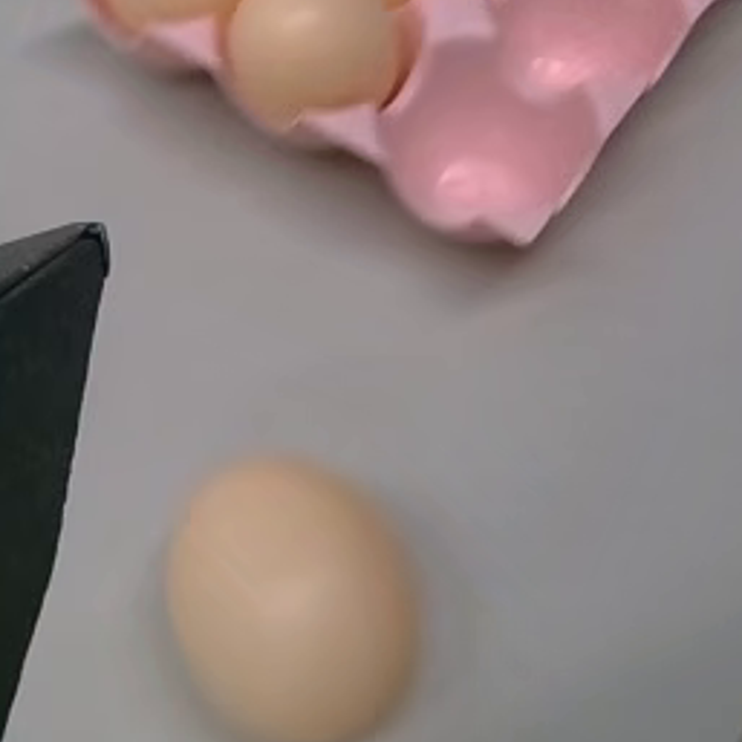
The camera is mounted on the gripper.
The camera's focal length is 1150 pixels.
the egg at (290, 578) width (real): 3.7 centimetres
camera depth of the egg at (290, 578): 16.4 centimetres
